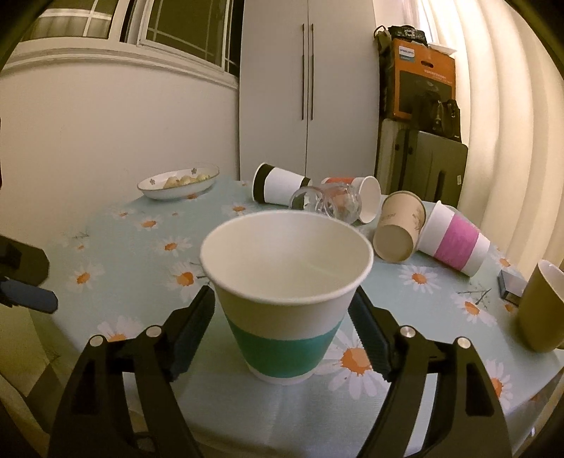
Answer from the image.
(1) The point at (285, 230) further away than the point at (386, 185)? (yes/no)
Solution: no
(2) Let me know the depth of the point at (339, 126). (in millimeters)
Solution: 1319
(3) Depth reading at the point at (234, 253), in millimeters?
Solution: 103
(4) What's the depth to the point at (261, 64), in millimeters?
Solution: 1208
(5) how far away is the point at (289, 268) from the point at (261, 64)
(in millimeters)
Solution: 1668
